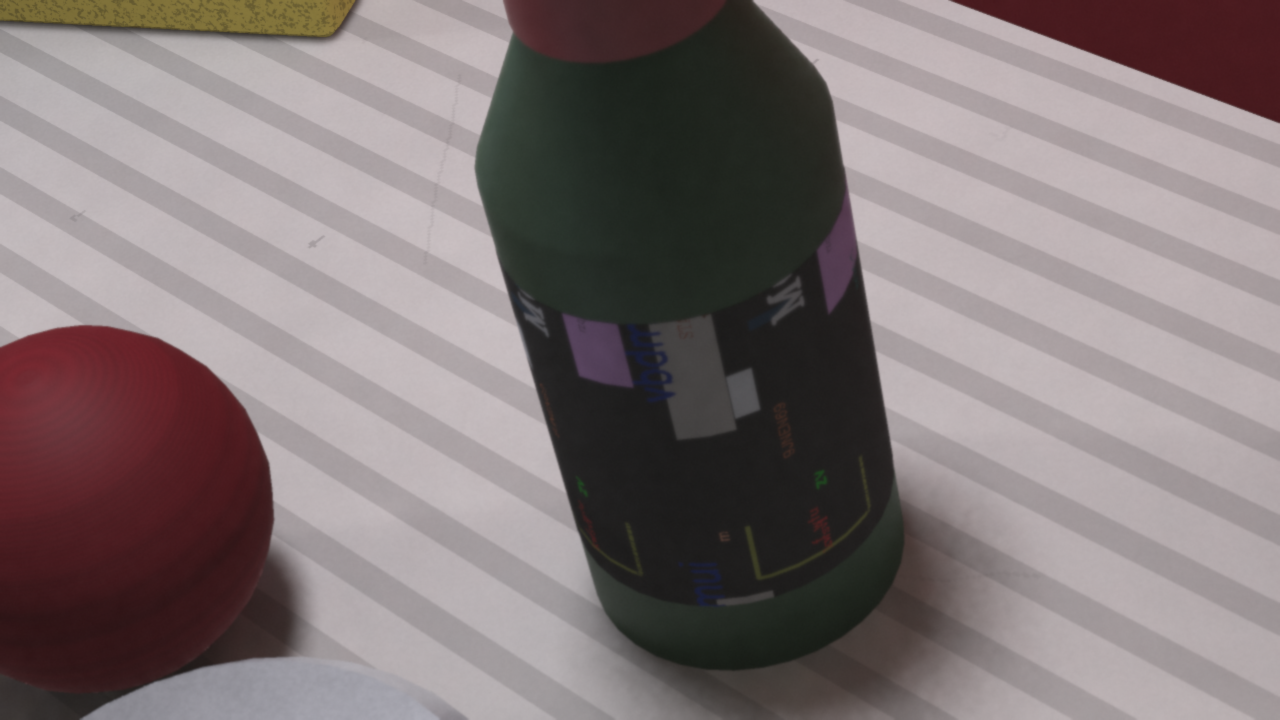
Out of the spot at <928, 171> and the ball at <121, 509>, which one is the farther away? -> The spot at <928, 171>.
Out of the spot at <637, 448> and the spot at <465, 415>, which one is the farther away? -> The spot at <465, 415>.
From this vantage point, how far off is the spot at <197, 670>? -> Approximately 36.8 centimetres.
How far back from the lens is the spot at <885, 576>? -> Approximately 40.0 centimetres.
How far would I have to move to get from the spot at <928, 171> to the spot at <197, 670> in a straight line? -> Approximately 17.3 centimetres.
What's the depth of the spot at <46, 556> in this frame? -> Approximately 37.8 centimetres.
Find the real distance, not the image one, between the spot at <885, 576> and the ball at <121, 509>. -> Approximately 11.5 centimetres.
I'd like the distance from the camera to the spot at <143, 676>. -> Approximately 39.7 centimetres.
